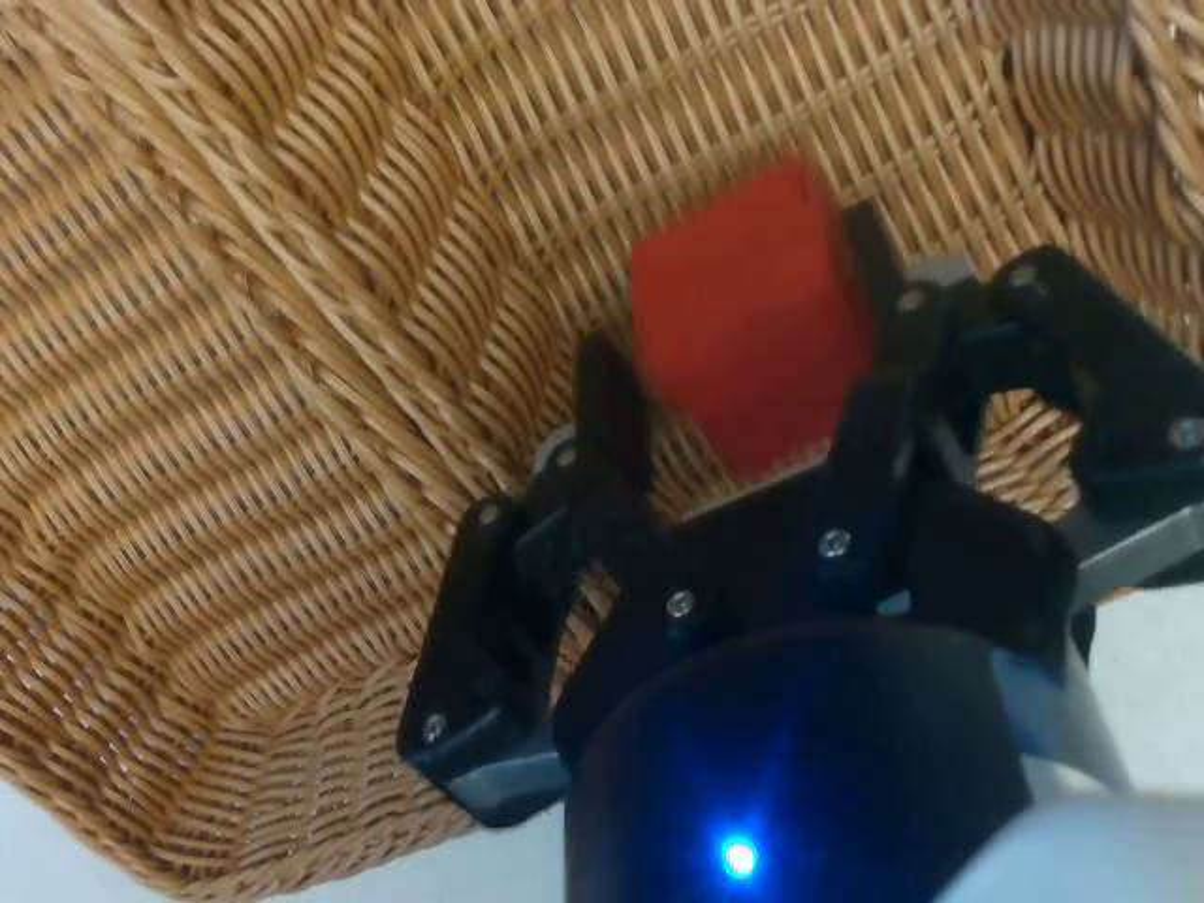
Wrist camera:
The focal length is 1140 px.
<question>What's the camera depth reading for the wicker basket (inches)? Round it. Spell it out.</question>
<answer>Ten inches.</answer>
